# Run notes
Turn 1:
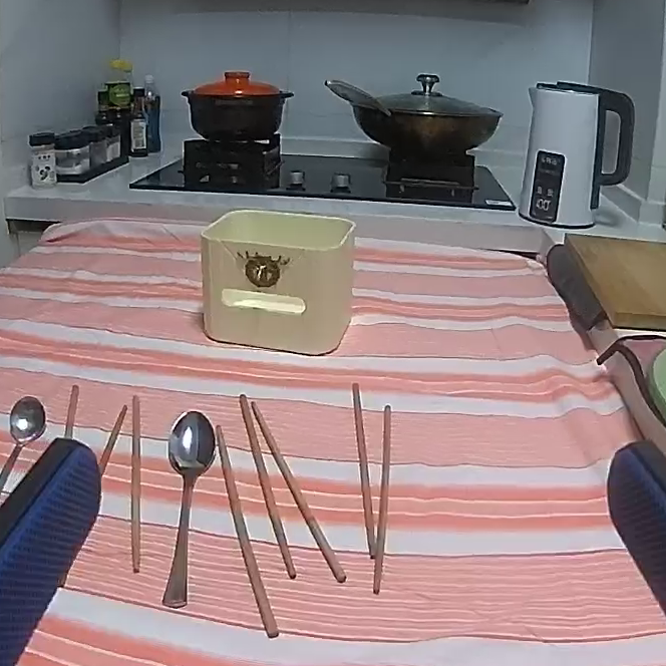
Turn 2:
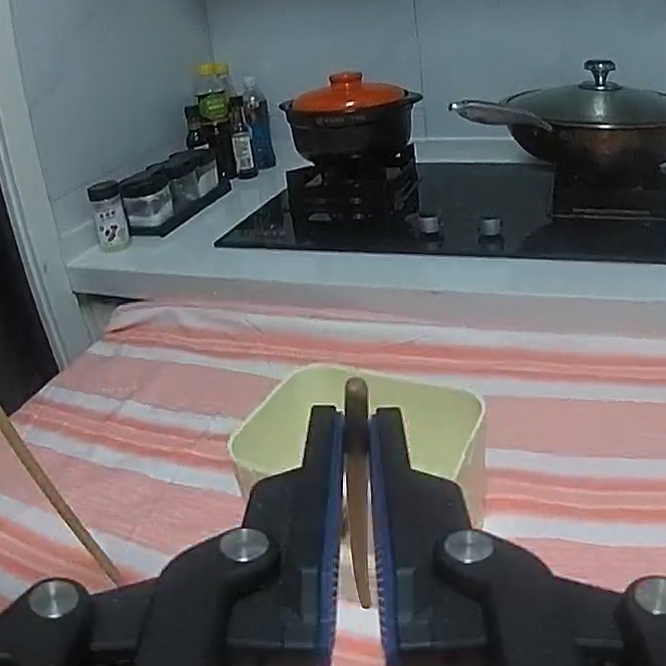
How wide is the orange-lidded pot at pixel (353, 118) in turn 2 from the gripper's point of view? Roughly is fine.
8 inches
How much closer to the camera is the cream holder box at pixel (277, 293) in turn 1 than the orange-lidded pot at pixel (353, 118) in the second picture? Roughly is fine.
11 inches
